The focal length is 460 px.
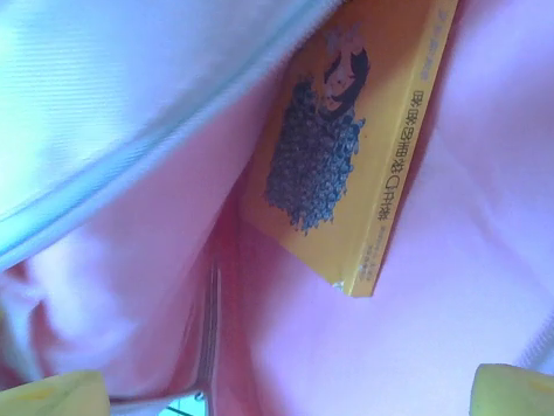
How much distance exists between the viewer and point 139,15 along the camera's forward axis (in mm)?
132

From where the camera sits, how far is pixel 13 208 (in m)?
0.134

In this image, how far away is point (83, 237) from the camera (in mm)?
155

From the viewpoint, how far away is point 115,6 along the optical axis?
132 mm

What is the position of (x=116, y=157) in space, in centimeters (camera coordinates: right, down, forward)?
(-4.6, -1.4, 13.2)

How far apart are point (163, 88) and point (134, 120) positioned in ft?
0.041

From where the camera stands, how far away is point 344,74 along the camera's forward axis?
234 mm

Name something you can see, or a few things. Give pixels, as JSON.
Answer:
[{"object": "yellow book", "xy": [360, 134]}]

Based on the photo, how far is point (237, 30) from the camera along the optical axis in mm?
136

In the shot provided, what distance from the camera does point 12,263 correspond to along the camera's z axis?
0.469ft

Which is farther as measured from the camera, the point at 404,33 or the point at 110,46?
the point at 404,33

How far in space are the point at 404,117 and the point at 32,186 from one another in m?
0.142

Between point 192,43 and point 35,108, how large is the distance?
48mm

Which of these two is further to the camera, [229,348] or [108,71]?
[229,348]

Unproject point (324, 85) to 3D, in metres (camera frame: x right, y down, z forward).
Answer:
(0.025, -0.066, 0.250)

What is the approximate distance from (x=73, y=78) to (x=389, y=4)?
141 mm

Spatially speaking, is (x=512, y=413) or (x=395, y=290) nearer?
(x=512, y=413)

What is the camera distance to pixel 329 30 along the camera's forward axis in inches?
9.83
